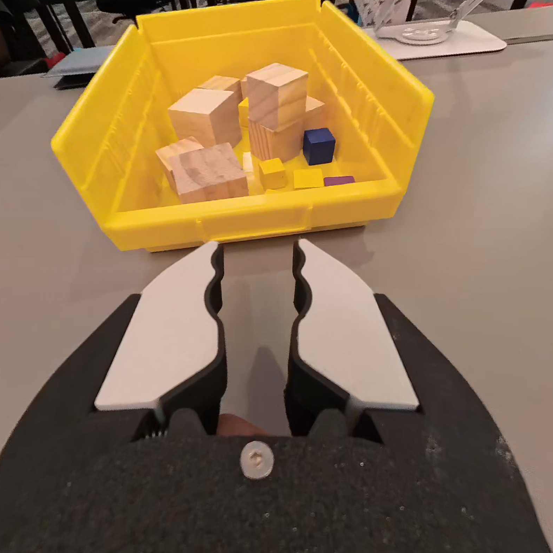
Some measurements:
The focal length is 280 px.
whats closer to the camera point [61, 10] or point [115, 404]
point [115, 404]
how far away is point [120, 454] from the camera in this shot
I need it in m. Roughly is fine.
0.05 m
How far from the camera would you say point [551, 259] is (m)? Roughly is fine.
0.22 m
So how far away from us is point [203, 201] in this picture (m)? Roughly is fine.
0.20 m
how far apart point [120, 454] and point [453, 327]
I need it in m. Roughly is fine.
0.20 m
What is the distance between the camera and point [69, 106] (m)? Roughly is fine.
0.40 m
